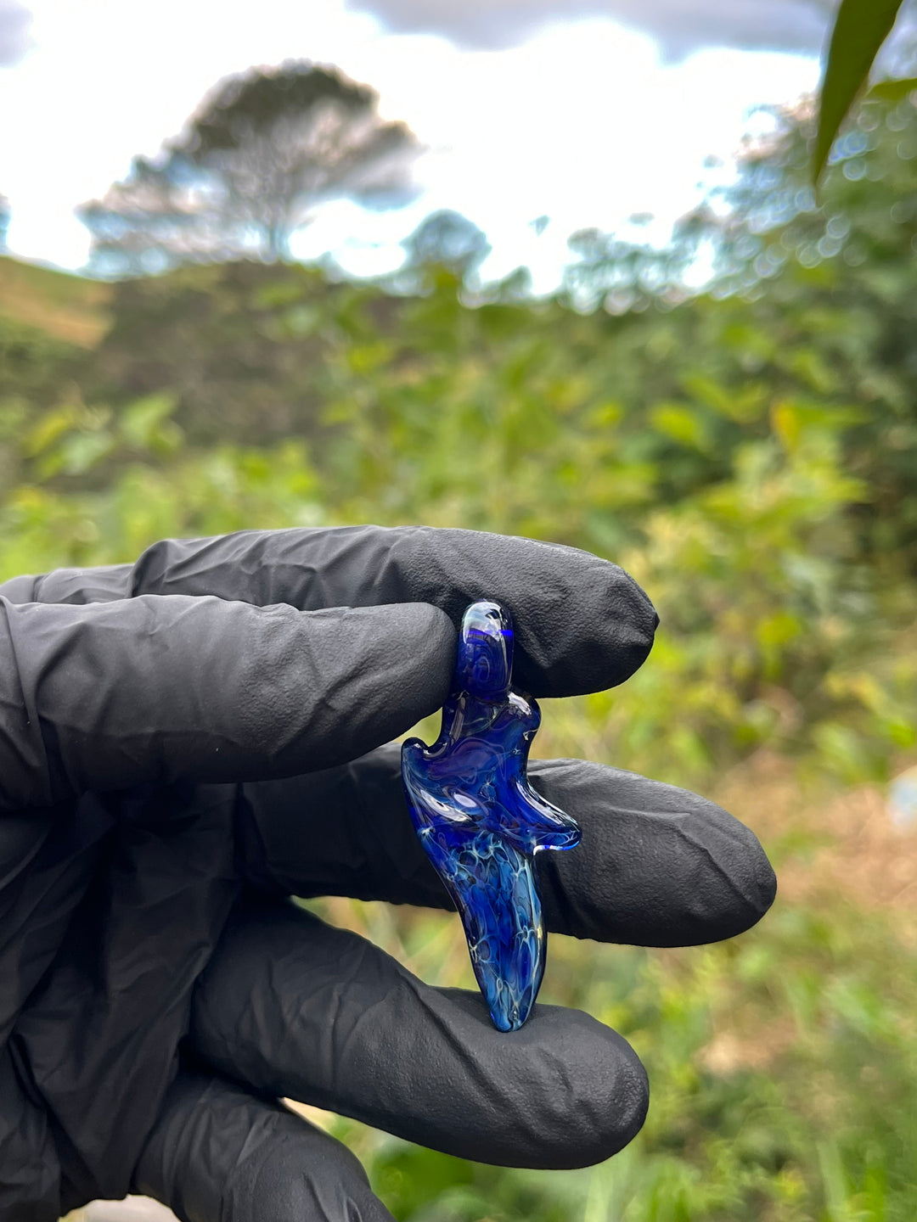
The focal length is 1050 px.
Taking 5cm as the threshold, is the cobalt blue glass at <489, 814> beyond it from the camera? Answer: yes
Taking 8cm as the threshold, is the surface at <314, 555> beyond it from the camera? Answer: yes
Taking 20cm as the threshold, is the surface at <87, 977> beyond it from the camera? Answer: no
